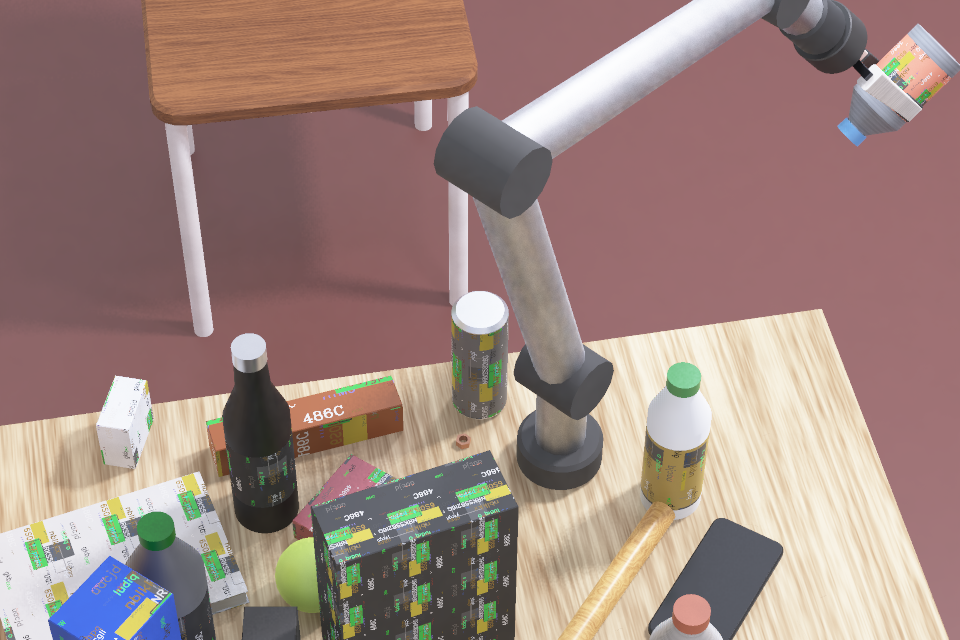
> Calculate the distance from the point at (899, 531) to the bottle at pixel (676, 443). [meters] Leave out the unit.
0.24
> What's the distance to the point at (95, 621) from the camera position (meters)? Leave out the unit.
1.74
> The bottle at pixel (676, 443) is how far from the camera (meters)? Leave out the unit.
1.97
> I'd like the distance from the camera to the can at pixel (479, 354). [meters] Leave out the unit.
2.06
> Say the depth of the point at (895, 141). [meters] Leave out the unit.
3.54
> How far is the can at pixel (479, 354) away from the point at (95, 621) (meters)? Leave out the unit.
0.48
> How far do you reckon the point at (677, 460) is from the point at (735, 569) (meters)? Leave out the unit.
0.12
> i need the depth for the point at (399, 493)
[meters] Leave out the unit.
1.82
